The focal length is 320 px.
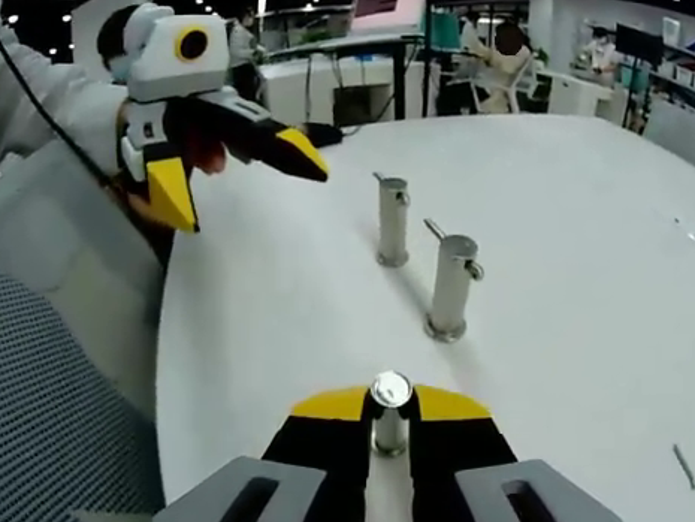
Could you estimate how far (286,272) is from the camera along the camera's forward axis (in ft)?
0.789

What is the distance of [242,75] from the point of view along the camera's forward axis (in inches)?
109.89

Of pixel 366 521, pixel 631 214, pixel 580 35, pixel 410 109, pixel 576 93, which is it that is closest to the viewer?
pixel 366 521

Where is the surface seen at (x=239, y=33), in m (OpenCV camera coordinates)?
(-1.165, -2.269, 2.479)

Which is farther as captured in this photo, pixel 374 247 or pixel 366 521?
pixel 374 247

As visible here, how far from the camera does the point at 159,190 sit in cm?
13.8

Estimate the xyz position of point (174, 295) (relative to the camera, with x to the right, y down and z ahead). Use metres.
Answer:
(-0.141, 0.028, 0.228)

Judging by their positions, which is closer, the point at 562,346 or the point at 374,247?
the point at 562,346

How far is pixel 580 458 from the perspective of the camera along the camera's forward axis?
0.343 ft

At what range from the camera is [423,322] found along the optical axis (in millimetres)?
193

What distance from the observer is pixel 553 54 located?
3.674m

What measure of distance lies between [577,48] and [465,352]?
5.891 metres

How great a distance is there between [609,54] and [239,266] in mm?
4826

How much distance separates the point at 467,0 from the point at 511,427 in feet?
21.144

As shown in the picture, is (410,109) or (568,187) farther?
(410,109)

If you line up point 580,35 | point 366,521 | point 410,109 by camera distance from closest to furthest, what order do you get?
point 366,521
point 410,109
point 580,35

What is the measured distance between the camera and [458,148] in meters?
0.433

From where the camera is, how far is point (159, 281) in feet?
0.857

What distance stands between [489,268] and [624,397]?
141 mm

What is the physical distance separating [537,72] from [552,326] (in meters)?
3.819

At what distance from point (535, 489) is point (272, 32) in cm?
559.3

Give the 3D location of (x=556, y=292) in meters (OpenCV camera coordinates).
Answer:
(0.154, 0.025, 0.197)

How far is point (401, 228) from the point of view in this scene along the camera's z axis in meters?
0.219
